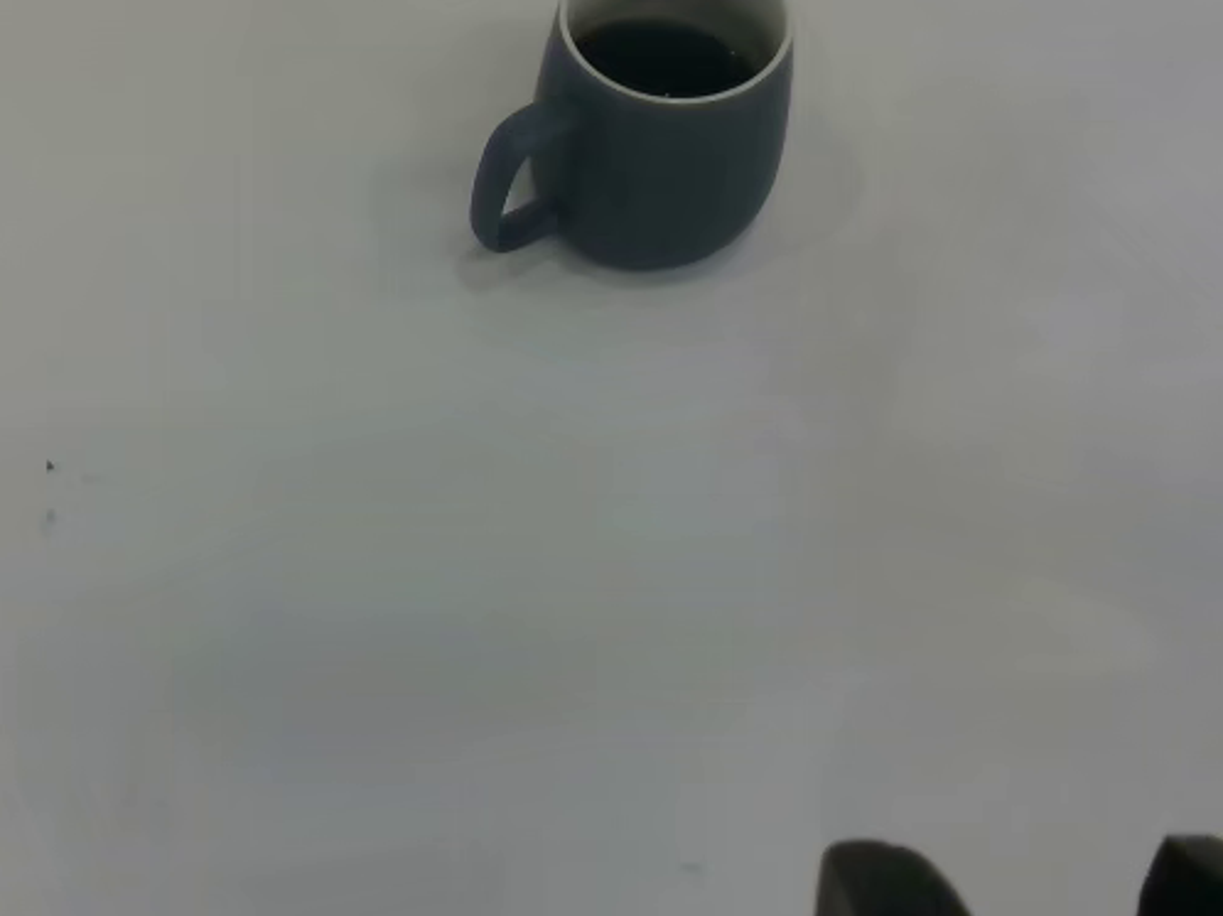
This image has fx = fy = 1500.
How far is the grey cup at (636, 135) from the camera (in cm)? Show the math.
Real size ≈ 10.3 cm
Opposite edges: (492, 135), (784, 135)
Size in pixels = 784 − 492 = 292 px
Depth = focal length × real size / size in pixels = 1500 × 10.3 / 292 = 52.9 cm
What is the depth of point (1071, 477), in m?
0.526
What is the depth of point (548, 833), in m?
0.477
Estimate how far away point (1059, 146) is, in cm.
58.8
